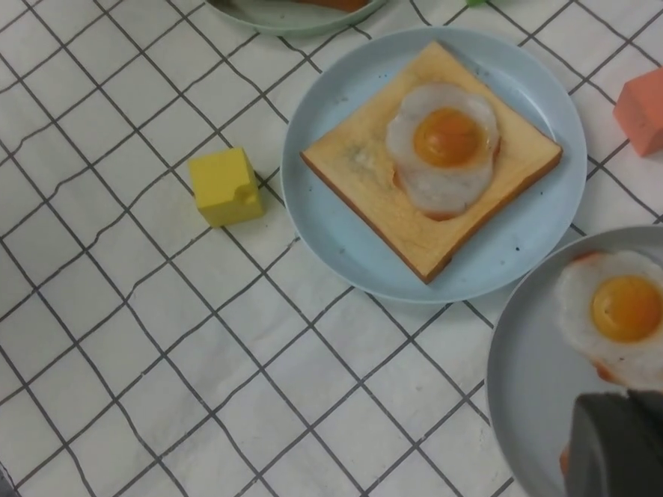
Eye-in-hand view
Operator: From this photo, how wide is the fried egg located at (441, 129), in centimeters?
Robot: 6.7cm
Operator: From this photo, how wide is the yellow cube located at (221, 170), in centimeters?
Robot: 3.8cm
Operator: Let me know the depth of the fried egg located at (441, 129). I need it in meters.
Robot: 0.412m
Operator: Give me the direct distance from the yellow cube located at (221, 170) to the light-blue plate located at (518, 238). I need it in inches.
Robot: 7.3in
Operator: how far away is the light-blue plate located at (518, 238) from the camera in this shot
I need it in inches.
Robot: 16.3in
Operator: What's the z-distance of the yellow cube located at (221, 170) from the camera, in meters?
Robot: 0.418m
